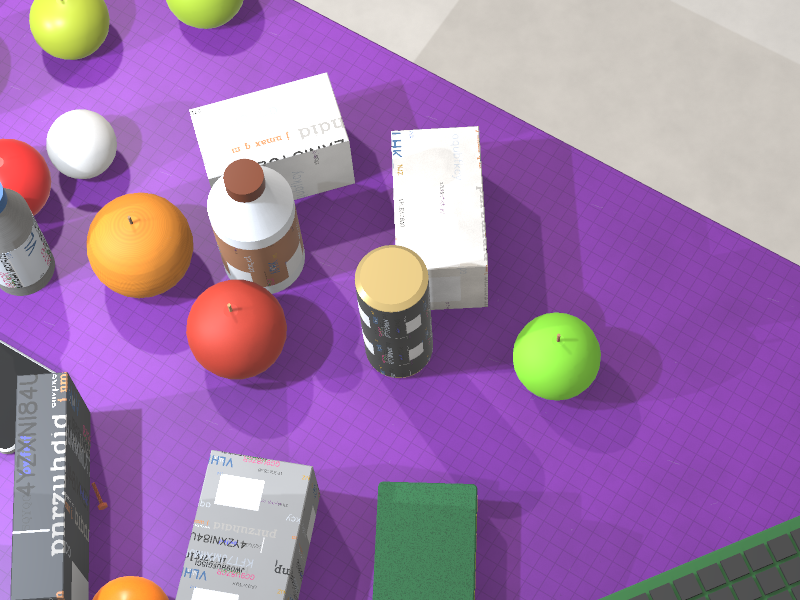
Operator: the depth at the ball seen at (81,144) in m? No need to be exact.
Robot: about 1.4 m
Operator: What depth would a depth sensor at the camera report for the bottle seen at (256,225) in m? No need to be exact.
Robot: about 1.3 m
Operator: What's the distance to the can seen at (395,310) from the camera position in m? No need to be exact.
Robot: about 1.3 m
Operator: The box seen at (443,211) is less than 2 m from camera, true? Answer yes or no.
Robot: yes
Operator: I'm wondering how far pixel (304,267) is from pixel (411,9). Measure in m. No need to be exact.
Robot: about 1.0 m
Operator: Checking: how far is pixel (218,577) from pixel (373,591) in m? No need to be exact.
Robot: about 0.1 m
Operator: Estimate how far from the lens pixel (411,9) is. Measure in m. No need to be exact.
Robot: about 2.4 m
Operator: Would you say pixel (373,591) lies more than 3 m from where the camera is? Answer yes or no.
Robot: no
